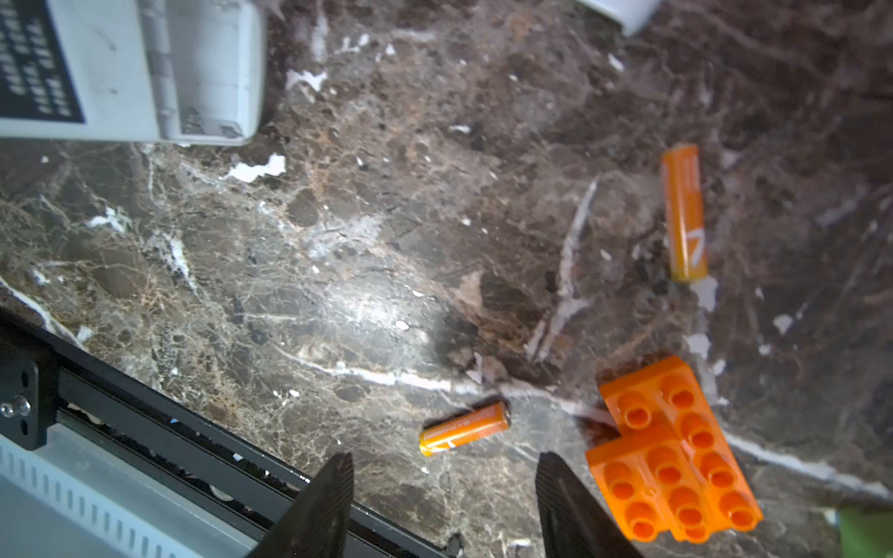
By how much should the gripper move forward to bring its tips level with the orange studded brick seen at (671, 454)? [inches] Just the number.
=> 0.4
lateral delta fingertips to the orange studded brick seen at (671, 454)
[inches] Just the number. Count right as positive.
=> +3.2
